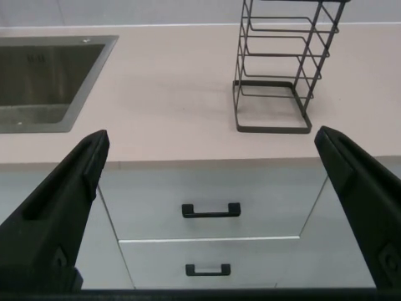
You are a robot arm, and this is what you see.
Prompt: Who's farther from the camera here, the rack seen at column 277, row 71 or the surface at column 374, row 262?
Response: Comparing the rack seen at column 277, row 71 with the surface at column 374, row 262, the object at greater depth is the rack seen at column 277, row 71.

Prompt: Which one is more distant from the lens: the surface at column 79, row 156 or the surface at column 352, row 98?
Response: Given the surface at column 79, row 156 and the surface at column 352, row 98, the farther one from the lens is the surface at column 352, row 98.

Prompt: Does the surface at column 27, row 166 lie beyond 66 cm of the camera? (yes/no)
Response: No.

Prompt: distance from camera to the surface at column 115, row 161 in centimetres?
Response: From the viewpoint of this photo, the surface at column 115, row 161 is 34.4 cm away.

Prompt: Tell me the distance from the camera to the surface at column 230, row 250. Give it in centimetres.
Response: From the viewpoint of this photo, the surface at column 230, row 250 is 53.3 cm away.

